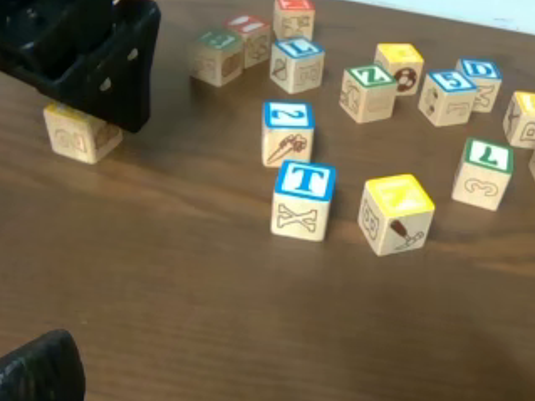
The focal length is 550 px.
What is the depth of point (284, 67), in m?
0.41
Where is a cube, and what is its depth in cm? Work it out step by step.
Position in the image: (398, 205)
Opposite edges: (359, 221), (433, 206)
Size in the image = sqrt((433 - 359)**2 + (221 - 206)**2) = 76 px
Physical size ~ 4.2 cm
Depth = focal length * physical size / size in the image = 550 * 4.2 / 76 = 30.4 cm
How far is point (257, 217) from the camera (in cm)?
30.5
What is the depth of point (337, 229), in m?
0.31
